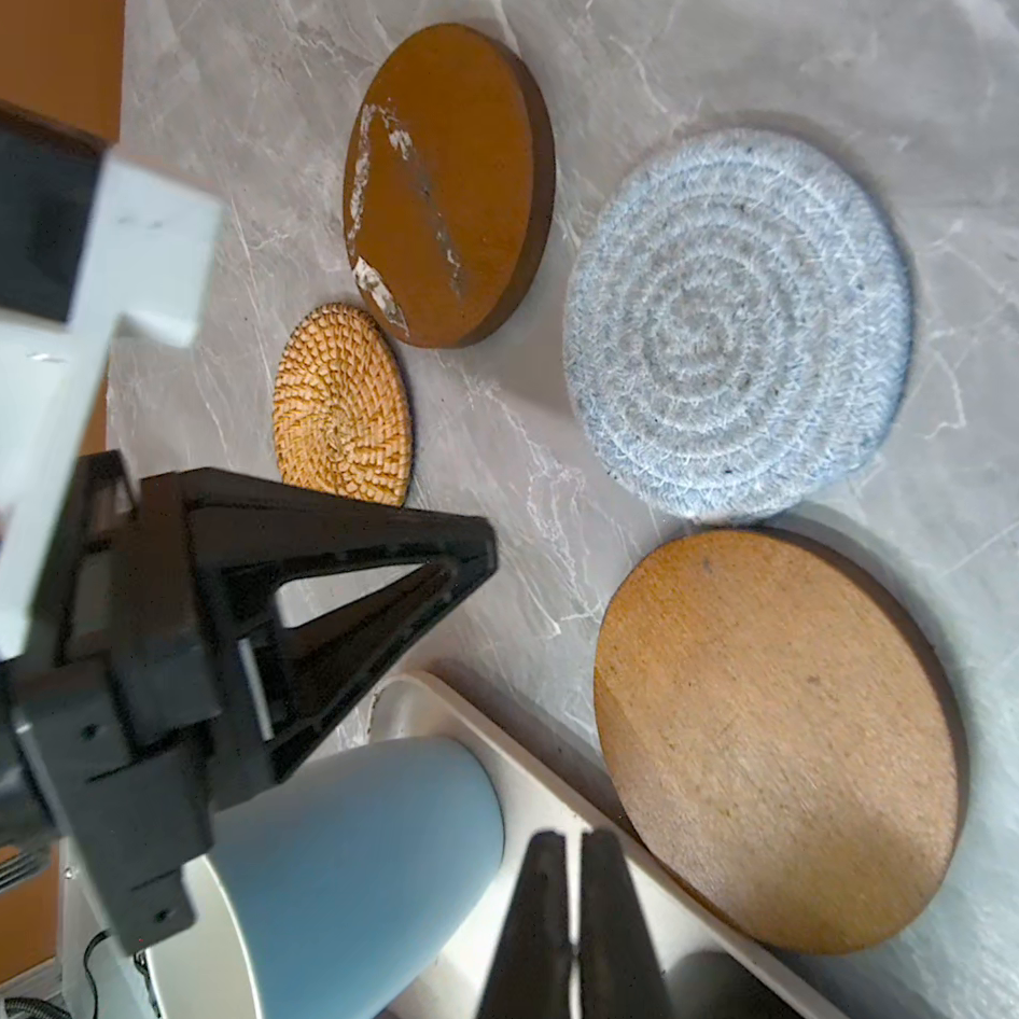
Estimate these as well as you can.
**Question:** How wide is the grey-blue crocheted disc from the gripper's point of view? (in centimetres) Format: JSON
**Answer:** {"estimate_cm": 10}

